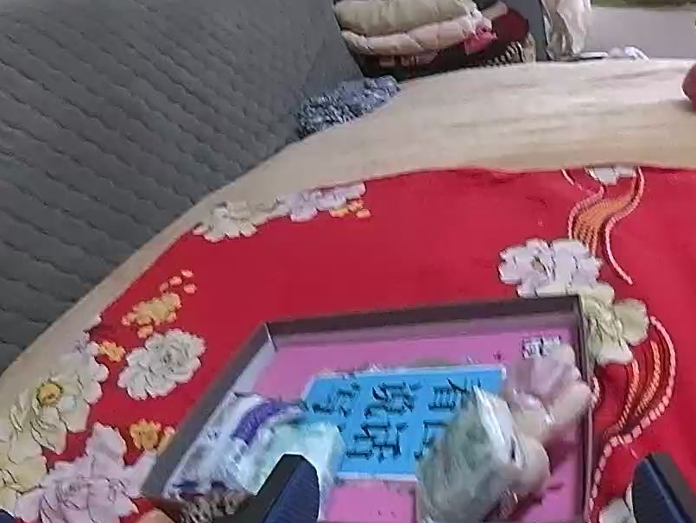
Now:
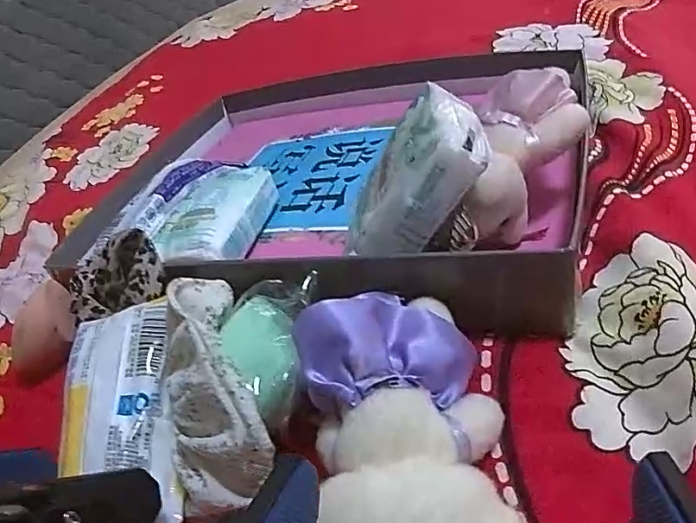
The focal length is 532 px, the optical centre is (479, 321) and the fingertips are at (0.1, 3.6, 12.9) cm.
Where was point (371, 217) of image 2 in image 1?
[442, 498]
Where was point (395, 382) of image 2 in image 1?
out of view
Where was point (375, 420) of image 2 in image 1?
out of view
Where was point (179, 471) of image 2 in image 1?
out of view
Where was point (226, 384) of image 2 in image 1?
out of view
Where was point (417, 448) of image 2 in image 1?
out of view
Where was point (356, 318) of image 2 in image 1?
out of view
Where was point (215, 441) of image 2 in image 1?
out of view
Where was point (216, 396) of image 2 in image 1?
out of view
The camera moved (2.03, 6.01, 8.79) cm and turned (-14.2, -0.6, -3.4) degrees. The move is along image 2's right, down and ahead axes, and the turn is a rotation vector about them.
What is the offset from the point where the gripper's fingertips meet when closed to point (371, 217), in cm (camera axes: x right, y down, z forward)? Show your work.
Match in image 1: (442, 498)
Lens distortion: too large to triangulate
Depth ≈ 19.2 cm
Right of the camera ≈ -4.0 cm
Down from the camera ≈ -3.9 cm
Offset = (right, down, depth) − fingertips = (-4.0, -3.9, 19.2) − (0.1, 3.6, 12.9) = (-4.1, -7.5, 6.3) cm
Would closing now pinch that exact spot? no
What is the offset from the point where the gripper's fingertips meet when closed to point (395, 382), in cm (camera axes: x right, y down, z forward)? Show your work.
Match in image 1: out of view, so can't triangulate
Depth ≈ 15.4 cm
Right of the camera = (x − centre x) × depth ÷ focal length = (395 − 479) × 15.4 ÷ 532 = -2.4 cm
Down from the camera = (y − centre y) × depth ÷ focal length = (382 − 321) × 15.4 ÷ 532 = 1.8 cm
Offset = (right, down, depth) − fingertips = (-2.4, 1.8, 15.4) − (0.1, 3.6, 12.9) = (-2.5, -1.8, 2.5) cm
Would closing now pinch that exact spot? no
